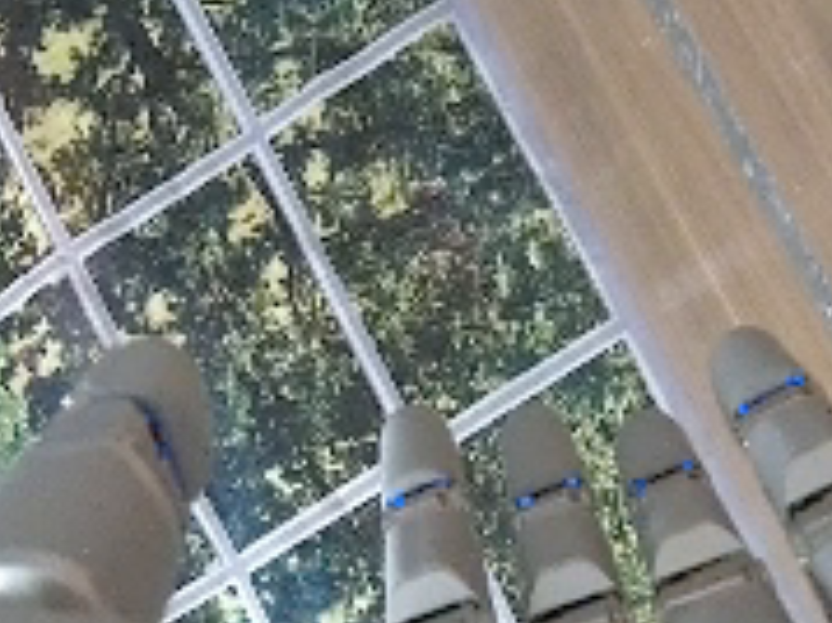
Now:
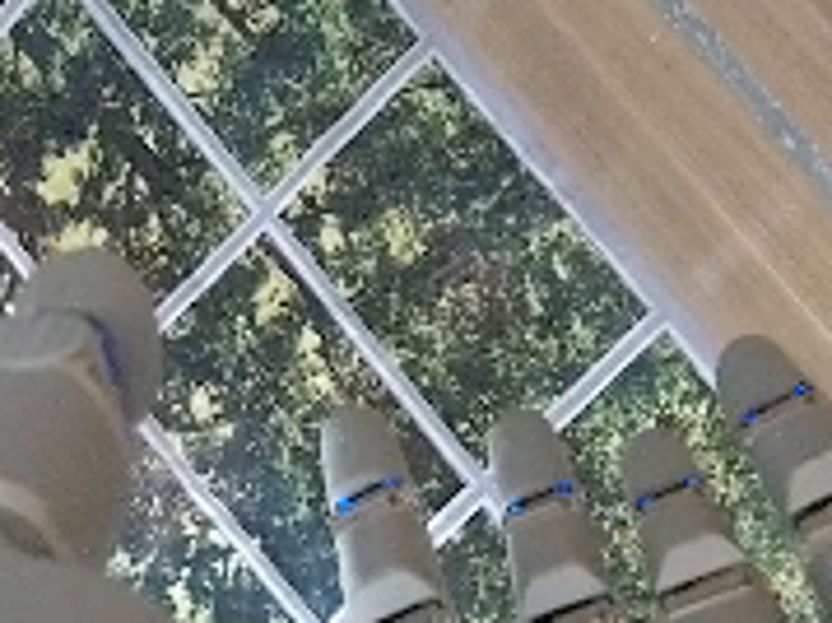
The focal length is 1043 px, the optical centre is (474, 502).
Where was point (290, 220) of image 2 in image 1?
[279, 148]
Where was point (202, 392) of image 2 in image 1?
[159, 298]
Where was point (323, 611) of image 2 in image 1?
[240, 539]
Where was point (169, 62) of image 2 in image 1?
out of view
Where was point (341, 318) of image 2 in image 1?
[311, 255]
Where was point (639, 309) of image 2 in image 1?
[601, 312]
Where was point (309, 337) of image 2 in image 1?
[276, 266]
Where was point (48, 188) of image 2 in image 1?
[44, 59]
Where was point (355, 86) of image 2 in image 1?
[368, 30]
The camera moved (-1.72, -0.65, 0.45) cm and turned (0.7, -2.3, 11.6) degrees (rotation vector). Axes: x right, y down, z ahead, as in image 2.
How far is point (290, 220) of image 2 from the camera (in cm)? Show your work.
In image 1: (279, 148)
Lens distortion: small, but non-square pixels can throw off triangulation
Depth by eye ≈ 62.1 cm
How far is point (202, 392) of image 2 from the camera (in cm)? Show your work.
In image 1: (159, 298)
Lens distortion: small, but non-square pixels can throw off triangulation
Depth by eye ≈ 63.1 cm
